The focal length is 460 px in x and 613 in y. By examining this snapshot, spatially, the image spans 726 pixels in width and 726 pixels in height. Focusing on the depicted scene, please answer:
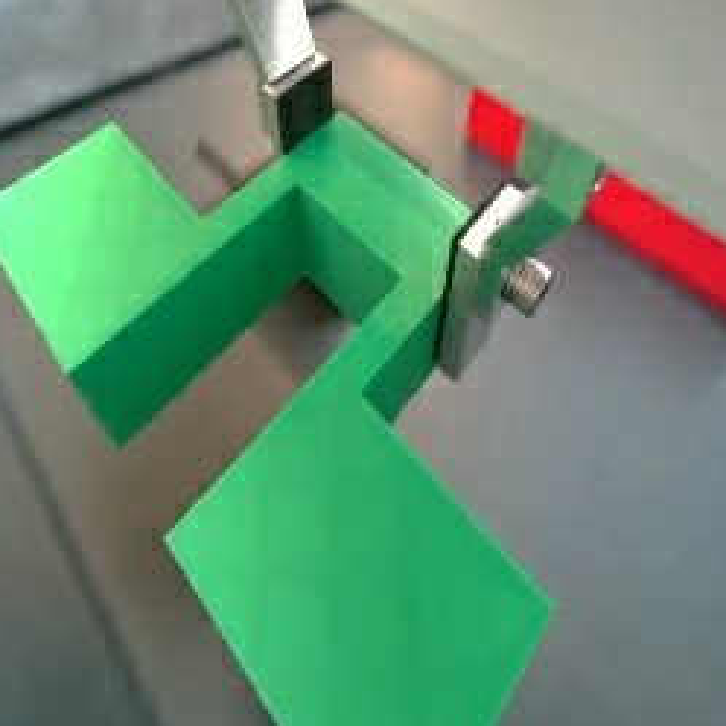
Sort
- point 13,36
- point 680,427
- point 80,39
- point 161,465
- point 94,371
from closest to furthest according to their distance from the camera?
point 94,371, point 161,465, point 680,427, point 13,36, point 80,39

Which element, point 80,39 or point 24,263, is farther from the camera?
point 80,39

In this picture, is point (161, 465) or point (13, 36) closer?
point (161, 465)

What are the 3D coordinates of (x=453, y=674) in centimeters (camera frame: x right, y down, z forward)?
(1.7, 4.5, 8.7)

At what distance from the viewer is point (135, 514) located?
0.204 m

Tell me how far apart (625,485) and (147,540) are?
233 millimetres

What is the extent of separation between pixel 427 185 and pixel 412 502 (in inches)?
3.20

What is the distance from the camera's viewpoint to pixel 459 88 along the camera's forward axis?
42.8cm

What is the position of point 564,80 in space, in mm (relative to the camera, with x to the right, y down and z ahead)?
(28, -30, 64)

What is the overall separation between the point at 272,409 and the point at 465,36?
187 mm

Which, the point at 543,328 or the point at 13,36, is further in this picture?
the point at 13,36

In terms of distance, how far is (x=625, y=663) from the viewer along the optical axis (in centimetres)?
19.2

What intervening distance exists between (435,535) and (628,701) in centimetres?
14.6

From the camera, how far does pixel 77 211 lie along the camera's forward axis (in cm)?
13.9

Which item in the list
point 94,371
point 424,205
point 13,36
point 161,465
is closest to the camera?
point 94,371

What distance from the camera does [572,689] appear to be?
0.606ft

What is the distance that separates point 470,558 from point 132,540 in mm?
164

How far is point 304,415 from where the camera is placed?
0.110 metres

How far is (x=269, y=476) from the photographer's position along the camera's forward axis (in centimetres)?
10.3

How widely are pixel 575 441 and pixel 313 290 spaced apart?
16.4 centimetres

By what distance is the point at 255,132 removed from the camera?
1.199 ft

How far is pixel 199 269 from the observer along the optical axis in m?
0.130

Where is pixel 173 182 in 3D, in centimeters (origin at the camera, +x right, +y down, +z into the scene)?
(-13.7, -9.8, 32.5)
